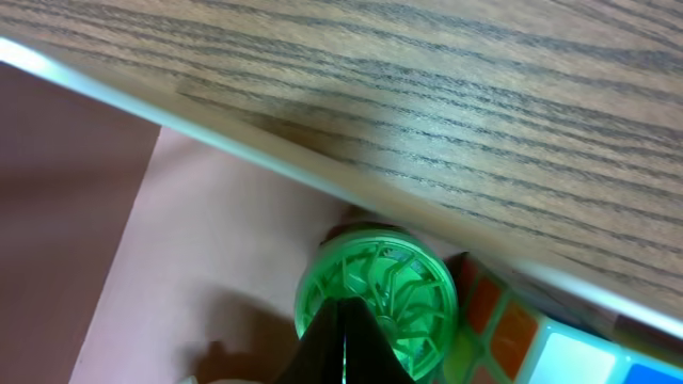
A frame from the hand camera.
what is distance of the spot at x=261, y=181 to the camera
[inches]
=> 5.1 inches
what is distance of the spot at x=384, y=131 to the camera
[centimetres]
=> 12.9 centimetres
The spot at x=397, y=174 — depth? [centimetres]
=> 13.0 centimetres
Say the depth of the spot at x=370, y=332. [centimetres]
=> 7.1 centimetres
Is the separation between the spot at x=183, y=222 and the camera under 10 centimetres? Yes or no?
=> no
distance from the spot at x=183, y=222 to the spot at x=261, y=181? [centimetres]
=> 3.5 centimetres
